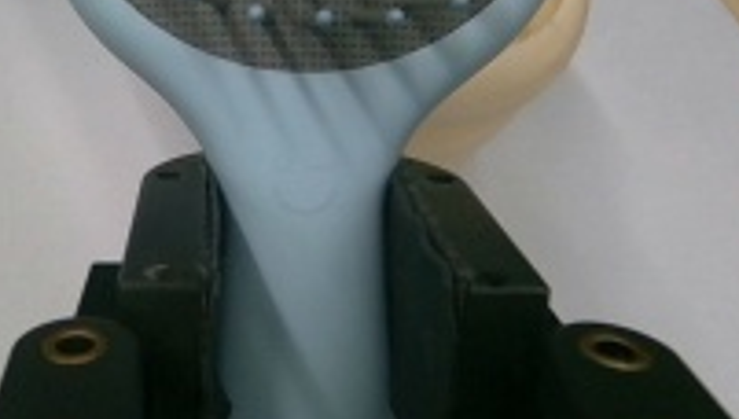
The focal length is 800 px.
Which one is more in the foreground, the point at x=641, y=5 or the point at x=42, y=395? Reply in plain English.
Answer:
The closer one is the point at x=42, y=395.
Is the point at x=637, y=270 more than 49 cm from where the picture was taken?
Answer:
No
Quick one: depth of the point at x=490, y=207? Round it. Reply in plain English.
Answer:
33 cm or so.
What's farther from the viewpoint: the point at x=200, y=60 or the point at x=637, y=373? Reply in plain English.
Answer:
The point at x=200, y=60, by depth.
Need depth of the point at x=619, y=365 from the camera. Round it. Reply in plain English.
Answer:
7 cm, roughly.
